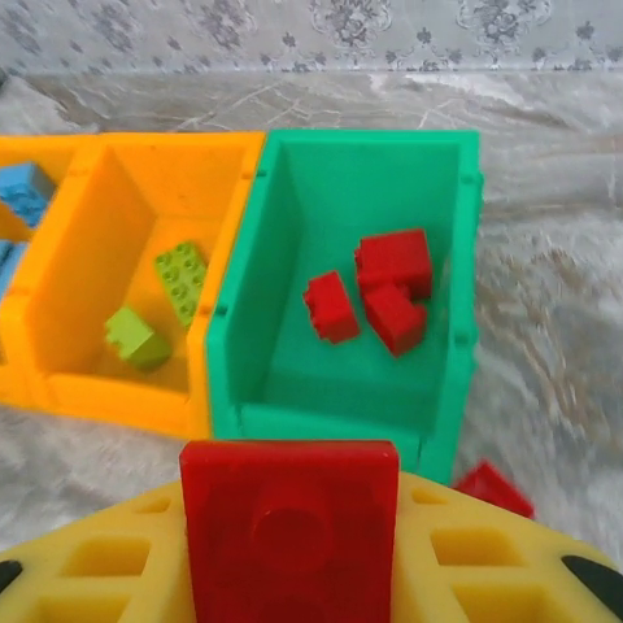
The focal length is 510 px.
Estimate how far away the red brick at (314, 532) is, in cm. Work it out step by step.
Real size ≈ 2.7 cm
Edge pixels: (187, 532), (393, 532)
Size in the image = 393 − 187 = 206 px
Depth = focal length × real size ÷ size in the image = 510 × 2.7 ÷ 206 = 6.7 cm
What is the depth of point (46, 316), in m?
0.30
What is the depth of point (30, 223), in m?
0.39
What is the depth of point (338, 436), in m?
0.24
